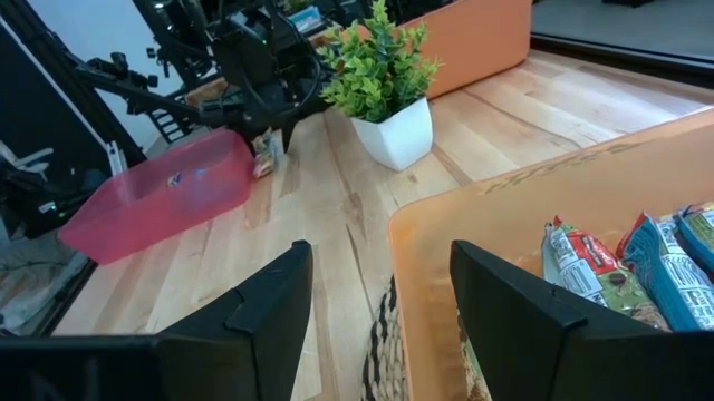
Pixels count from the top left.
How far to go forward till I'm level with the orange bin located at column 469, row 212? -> 11.9cm
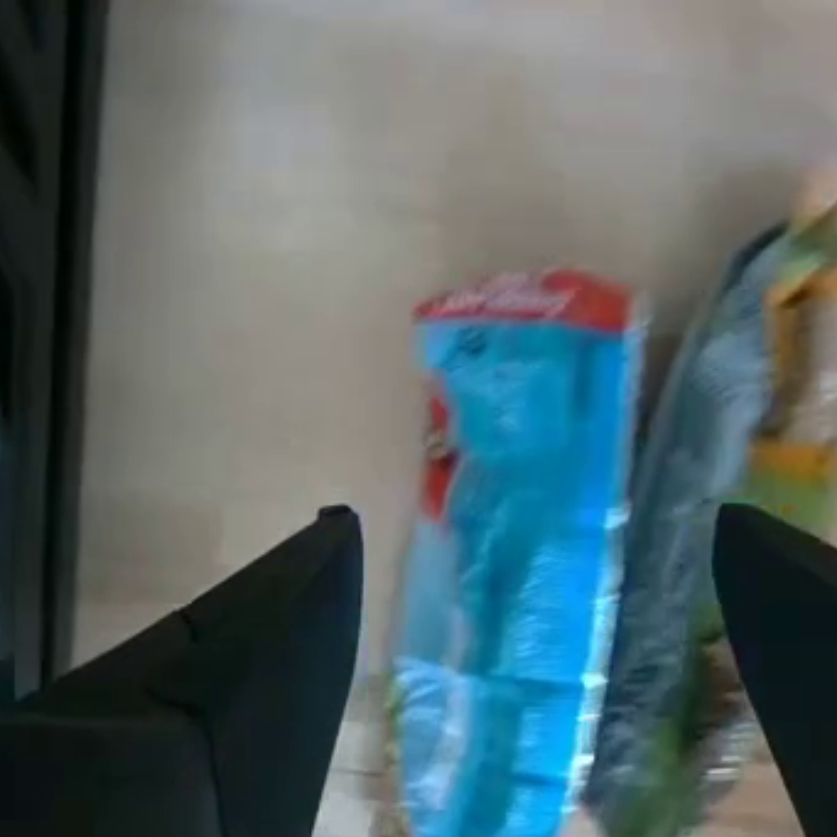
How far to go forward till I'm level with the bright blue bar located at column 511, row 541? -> 0.6cm
